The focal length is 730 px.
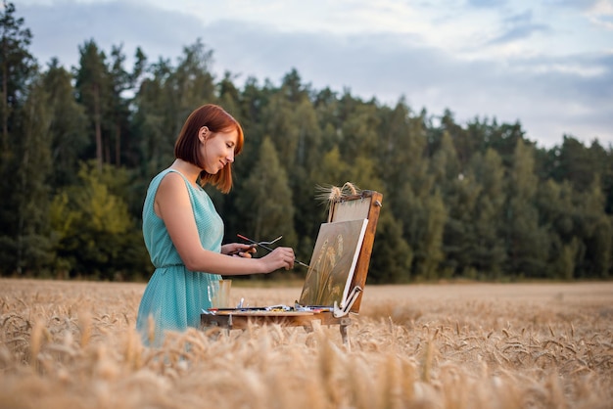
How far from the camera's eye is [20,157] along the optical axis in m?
47.9

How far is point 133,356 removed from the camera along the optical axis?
349 cm

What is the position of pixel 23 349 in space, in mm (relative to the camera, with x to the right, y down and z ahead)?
(-1922, 986, 4941)

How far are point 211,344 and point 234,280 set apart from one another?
48.6 meters

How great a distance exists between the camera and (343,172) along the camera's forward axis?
6103 cm

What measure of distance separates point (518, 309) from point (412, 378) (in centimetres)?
1486

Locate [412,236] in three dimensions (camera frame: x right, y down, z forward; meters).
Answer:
(9.63, 2.88, 66.06)

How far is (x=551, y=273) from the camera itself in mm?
79312

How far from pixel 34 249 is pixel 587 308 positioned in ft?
120

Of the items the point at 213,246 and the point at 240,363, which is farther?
the point at 213,246

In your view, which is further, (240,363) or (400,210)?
(400,210)

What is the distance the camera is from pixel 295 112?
218 feet

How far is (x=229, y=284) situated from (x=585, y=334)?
665cm

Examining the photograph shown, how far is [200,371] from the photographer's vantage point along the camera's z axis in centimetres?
338

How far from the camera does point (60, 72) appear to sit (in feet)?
212

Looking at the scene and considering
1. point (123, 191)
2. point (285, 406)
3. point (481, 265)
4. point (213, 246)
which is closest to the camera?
point (285, 406)

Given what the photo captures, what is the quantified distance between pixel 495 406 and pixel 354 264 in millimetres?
2366

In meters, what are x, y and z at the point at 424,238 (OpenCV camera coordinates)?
(10.73, 3.07, 66.31)

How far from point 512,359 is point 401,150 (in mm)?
64215

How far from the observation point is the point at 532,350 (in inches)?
241

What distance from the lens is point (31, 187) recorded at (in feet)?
157

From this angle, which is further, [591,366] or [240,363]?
[591,366]

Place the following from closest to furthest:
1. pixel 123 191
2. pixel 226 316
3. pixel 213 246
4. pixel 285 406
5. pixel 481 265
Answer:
pixel 285 406 < pixel 226 316 < pixel 213 246 < pixel 123 191 < pixel 481 265
